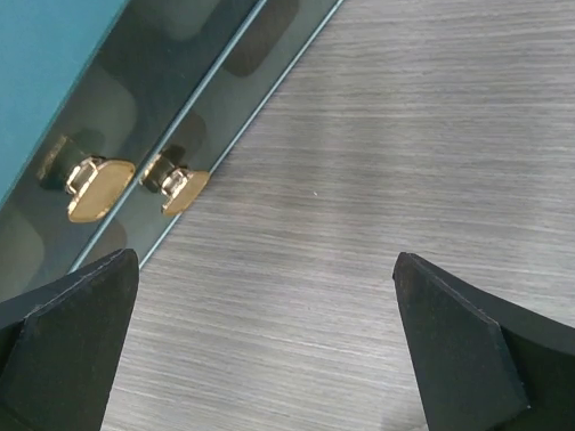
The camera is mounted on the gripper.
[request] How much distance separates the camera from the point at (302, 369)? No need to be exact. Tell me briefly.
[reply] Somewhere near 313 mm.
[request] depth from camera for the point at (356, 250)
No need to be exact. Tell me briefly.
[reply] Roughly 297 mm from the viewpoint.
[request] Less than 700 mm from the camera: is that where the point at (245, 110) is?
[reply] Yes
[request] Measure the straight-line distance from the point at (430, 104) to the point at (356, 250). No need to be exact. Tell me briefly.
[reply] Just about 104 mm.
